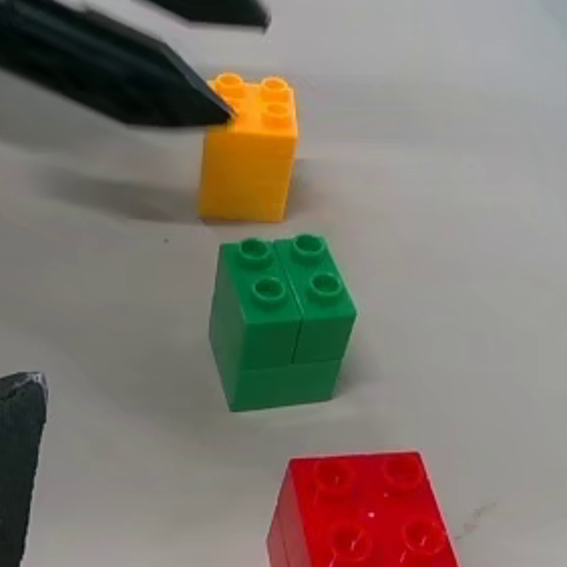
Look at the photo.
Q: Camera-to-red cube near 360,547 range, in cm?
A: 15.9 centimetres
Q: To pick up the yellow-orange cube near 248,155, how wide is it across, in cm?
A: 2.9 centimetres
Q: Length of the yellow-orange cube near 248,155, in cm?
A: 4.7 centimetres
Q: How far away from the viewer does the green cube near 320,290 sit, in cm?
A: 20.9 centimetres
